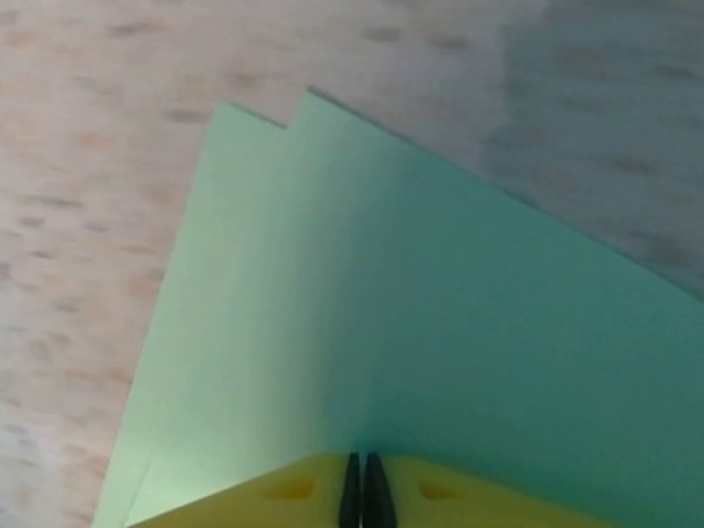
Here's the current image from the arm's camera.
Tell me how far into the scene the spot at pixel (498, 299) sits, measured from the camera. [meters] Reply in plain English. 0.082m, roughly.
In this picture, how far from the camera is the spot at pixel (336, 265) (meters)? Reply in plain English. It's roughly 0.089m from the lens.
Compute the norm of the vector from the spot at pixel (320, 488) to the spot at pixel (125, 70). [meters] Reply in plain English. About 0.060m apart.
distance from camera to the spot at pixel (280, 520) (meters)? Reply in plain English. 0.072m or so.
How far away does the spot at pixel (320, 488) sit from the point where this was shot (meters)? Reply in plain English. Maybe 0.079m.
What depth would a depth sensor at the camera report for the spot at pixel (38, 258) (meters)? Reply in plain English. The camera is 0.106m from the spot at pixel (38, 258).
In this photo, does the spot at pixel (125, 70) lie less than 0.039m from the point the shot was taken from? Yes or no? no
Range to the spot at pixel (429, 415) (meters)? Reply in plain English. It's roughly 0.089m from the lens.
